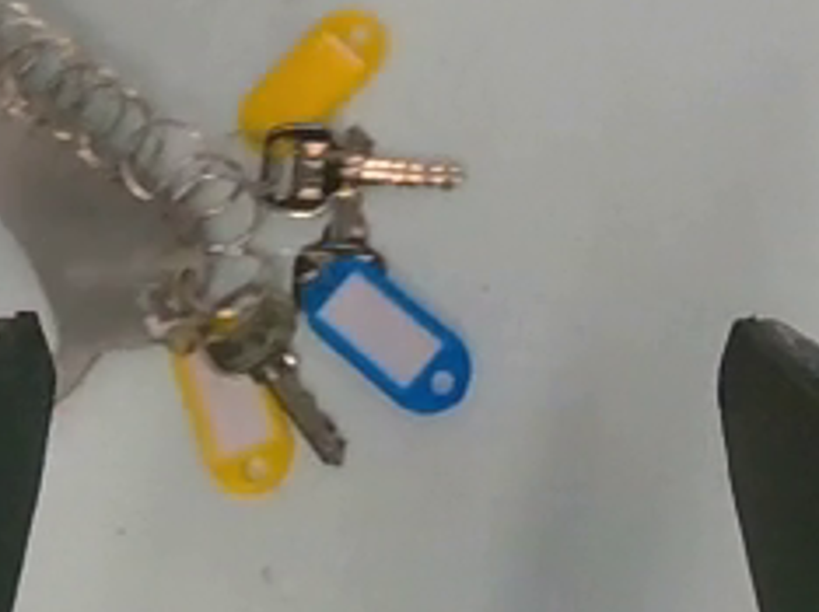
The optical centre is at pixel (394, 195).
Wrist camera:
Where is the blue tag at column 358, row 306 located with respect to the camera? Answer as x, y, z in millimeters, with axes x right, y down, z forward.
(-9, 28, 345)
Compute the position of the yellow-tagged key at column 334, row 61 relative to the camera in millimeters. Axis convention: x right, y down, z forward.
(-16, -36, 370)
